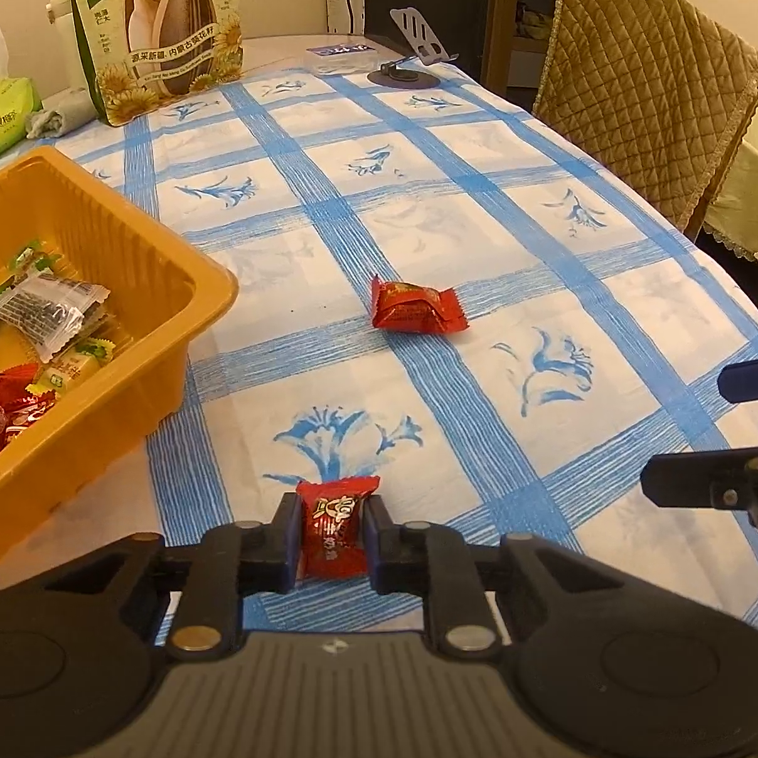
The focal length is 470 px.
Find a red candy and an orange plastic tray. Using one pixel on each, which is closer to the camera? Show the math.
Red candy: at (400, 305), depth ≈ 21.2 cm
Orange plastic tray: at (170, 292), depth ≈ 17.5 cm
Compare the depths: 17.5 < 21.2
Closer to the camera: orange plastic tray
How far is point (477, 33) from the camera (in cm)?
78.6
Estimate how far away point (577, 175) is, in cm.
32.8
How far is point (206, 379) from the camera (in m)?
0.211
